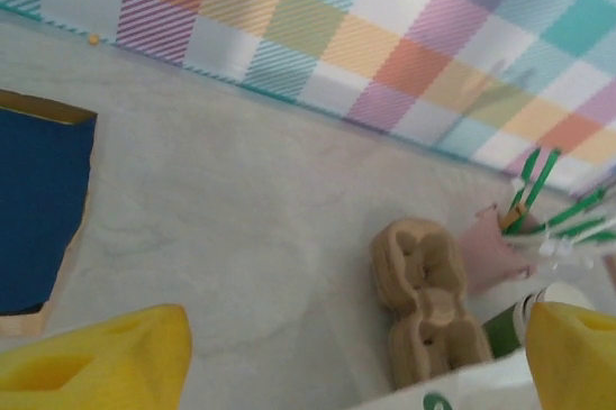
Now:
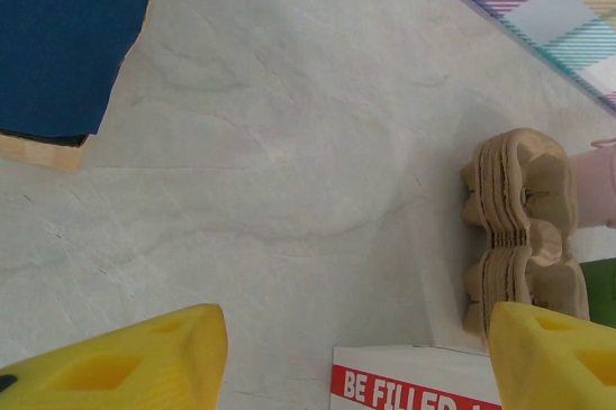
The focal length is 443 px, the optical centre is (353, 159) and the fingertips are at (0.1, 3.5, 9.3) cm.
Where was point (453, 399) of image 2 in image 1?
out of view
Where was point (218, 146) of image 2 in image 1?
[154, 291]
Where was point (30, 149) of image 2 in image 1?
[5, 323]
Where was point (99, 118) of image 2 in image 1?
[51, 287]
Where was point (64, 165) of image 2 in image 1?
[32, 331]
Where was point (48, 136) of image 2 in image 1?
[17, 310]
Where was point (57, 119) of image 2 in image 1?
[22, 296]
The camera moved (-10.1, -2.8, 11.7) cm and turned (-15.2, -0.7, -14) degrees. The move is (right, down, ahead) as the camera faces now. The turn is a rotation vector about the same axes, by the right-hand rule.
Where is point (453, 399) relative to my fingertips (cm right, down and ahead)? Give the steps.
In image 1: out of view, so can't triangulate
Estimated depth: about 23.2 cm
Right of the camera = (x - centre x) * depth / focal length = (453 - 353) * 23.2 / 443 = 5.2 cm
Down from the camera = (y - centre y) * depth / focal length = (399 - 159) * 23.2 / 443 = 12.6 cm
From the fingertips = (right, down, depth) - fingertips = (5.2, 12.6, 23.2) - (0.1, 3.5, 9.3) = (5.1, 9.1, 13.9) cm
Would closing now pinch that exact spot? no
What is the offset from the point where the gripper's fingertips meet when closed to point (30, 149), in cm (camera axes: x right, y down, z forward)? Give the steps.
In image 1: (5, 323)
Lens distortion: small
Without the rotation = (5, 323) rotated by (15.2, 0.7, 14) degrees = (12, 116)
Shift in y = 116 - 149 = -33 px
Pixels from centre = 116 - 159 = -43 px
Depth = (focal length * move down - pixels from centre * move ahead) / shift = (443 * (-2.8) - (-43) * 11.7) / (-33) = (-1240.4 - (-503.1)) / (-33) = -737.3 / (-33) = 22.3 cm
Right of the camera: about -16.5 cm
Down from the camera: about -0.5 cm
From the fingertips = (right, down, depth) - fingertips = (-16.5, -0.5, 22.3) - (0.1, 3.5, 9.3) = (-16.6, -4.0, 13.0) cm
Would closing now pinch that exact spot? no
